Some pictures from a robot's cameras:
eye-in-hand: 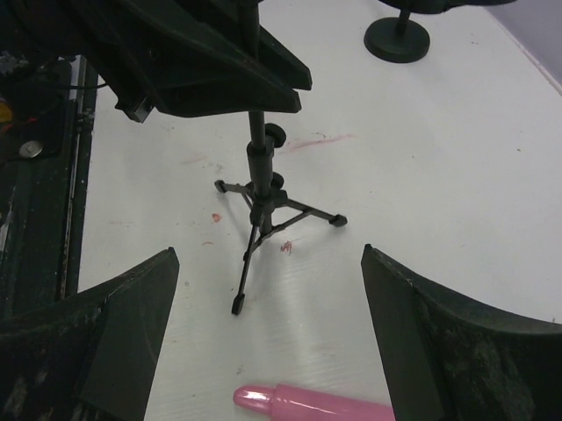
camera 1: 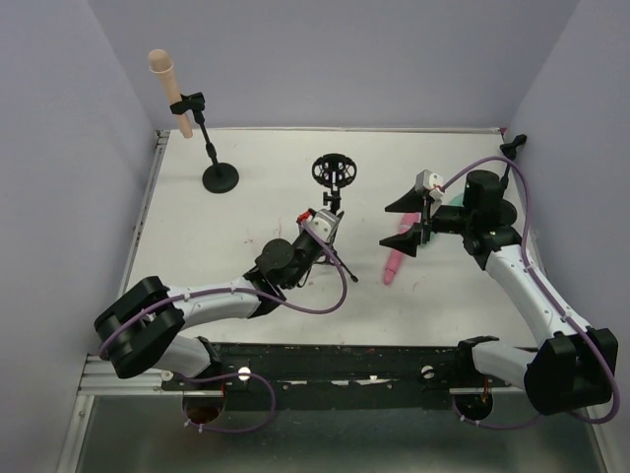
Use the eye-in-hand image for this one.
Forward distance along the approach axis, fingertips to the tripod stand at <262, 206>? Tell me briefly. About 3.8 inches, forward only.
